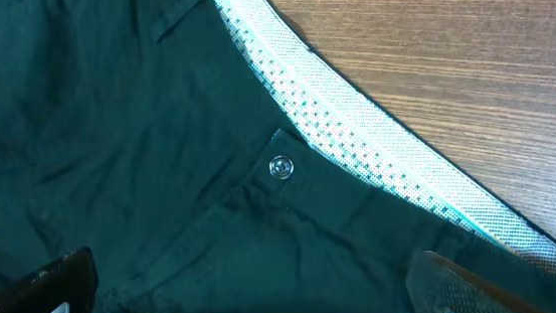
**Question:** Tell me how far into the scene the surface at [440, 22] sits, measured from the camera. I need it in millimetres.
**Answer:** 195 millimetres from the camera.

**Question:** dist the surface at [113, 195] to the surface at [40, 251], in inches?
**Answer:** 3.6 inches

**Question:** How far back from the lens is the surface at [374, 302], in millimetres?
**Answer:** The surface at [374, 302] sits about 211 millimetres away.

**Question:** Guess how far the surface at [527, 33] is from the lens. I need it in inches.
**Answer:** 7.4 inches, roughly.

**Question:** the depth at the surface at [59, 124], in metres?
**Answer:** About 0.254 metres.

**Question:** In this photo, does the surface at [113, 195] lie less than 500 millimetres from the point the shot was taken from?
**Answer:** yes

